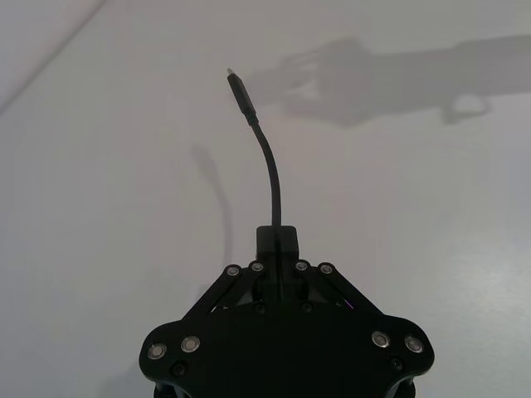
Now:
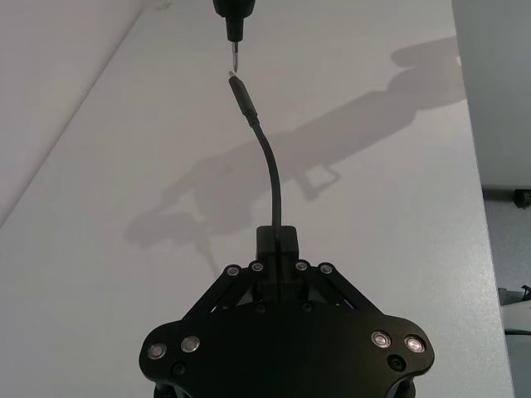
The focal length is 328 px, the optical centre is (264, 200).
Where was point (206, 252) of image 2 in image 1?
[259, 172]
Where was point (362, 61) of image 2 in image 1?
out of view
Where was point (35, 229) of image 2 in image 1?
[69, 104]
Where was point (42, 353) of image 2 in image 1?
[60, 237]
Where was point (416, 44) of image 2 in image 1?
out of view
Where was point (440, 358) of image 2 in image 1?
[520, 359]
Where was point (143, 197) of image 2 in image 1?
[196, 96]
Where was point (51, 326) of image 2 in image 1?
[72, 211]
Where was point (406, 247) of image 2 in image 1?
[502, 224]
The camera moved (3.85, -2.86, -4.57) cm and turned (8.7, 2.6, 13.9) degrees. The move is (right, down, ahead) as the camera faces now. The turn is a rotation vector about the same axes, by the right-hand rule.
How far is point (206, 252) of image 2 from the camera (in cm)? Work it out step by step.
Match in image 1: (259, 172)
Lens distortion: small
With the camera's turn undone = (259, 172) rotated by (-8.7, -2.6, -13.9) degrees = (244, 225)
Shift in x = 244 - 206 = 38 px
Pixels from centre = 244 - 264 = -20 px
Depth = (focal length * move right - pixels from centre * move ahead) / shift = (328 * 3.85 - (-20) * (-4.57)) / 38 = (1262.8 - 91.4) / 38 = 1171.4 / 38 = 30.8 cm
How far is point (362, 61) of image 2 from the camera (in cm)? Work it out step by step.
Match in image 1: out of view, so can't triangulate
Depth ≈ 42.8 cm
